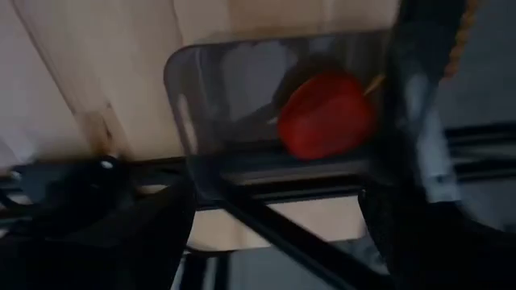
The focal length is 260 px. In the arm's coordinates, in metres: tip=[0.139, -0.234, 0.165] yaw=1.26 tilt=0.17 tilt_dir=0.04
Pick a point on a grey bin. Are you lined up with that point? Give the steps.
Grey bin: at (234, 89)
Where the gripper would land: (260, 82)
Error right in the picture ≈ -0.026 m
Error up in the picture ≈ -0.007 m
Picture right, in the arm's axes = (cos(yaw), sin(yaw)) = (cos(1.26), sin(1.26)) = (0.306, 0.952)
Picture up, in the arm's axes = (-sin(yaw), cos(yaw)) = (-0.952, 0.306)
Move = error right × picture right + error up × picture up = -0.026 × (0.306, 0.952) + (-0.007) × (-0.952, 0.306) = (-0.001, -0.027) m
New position = tip + move = (0.139, -0.234) + (-0.001, -0.027) = (0.138, -0.261) m
Length of the move = √((-0.001)² + (-0.027)²) = 0.027 m
Lined up (within 0.02 m)? 0.027 ≥ 0.02, so no
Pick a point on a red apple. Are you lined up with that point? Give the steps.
Red apple: at (327, 113)
Where the gripper would land: (260, 82)
Error right in the picture ≈ 0.053 m
Error up in the picture ≈ -0.011 m
Picture right, in the arm's axes = (cos(yaw), sin(yaw)) = (cos(1.26), sin(1.26)) = (0.306, 0.952)
Picture up, in the arm's axes = (-sin(yaw), cos(yaw)) = (-0.952, 0.306)
Move = error right × picture right + error up × picture up = 0.053 × (0.306, 0.952) + (-0.011) × (-0.952, 0.306) = (0.027, 0.047) m
New position = tip + move = (0.139, -0.234) + (0.027, 0.047) = (0.166, -0.187) m
Length of the move = √(0.027² + 0.047²) = 0.054 m
Lined up (within 0.02 m)? 0.054 ≥ 0.02, so no
